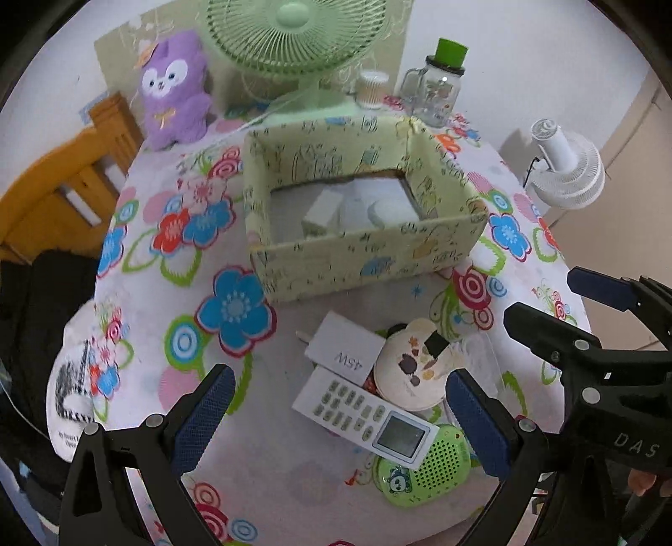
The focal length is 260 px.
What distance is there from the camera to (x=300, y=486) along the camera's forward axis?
184 millimetres

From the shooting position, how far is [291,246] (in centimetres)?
16.0

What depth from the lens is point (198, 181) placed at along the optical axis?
30.6 centimetres

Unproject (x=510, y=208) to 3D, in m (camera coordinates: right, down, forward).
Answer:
(0.279, -0.138, 0.334)

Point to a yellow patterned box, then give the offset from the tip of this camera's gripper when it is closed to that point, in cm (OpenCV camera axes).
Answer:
(360,256), offset (1.7, -6.2, 6.0)

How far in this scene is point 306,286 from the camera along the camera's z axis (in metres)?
0.216

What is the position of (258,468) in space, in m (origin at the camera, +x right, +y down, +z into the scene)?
(-0.073, 0.159, 0.187)

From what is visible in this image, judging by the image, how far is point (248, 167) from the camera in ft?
0.625

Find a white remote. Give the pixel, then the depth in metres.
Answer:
(365, 415), 0.193 metres

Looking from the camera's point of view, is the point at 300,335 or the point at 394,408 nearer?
the point at 394,408

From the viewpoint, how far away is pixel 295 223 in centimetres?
27.6

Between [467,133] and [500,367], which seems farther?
[467,133]

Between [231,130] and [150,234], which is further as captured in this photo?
[231,130]

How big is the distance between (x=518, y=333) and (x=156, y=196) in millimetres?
440

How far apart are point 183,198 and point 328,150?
210mm

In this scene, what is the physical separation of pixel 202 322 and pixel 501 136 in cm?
91.9

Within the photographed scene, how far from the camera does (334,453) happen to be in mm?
199

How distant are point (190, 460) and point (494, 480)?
11.57 inches

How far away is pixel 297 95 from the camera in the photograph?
330 millimetres

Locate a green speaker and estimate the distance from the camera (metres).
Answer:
(424, 470), 0.187 metres

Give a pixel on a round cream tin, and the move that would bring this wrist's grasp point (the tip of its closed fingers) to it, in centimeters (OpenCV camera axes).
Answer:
(414,370), offset (6.6, 3.2, 7.9)
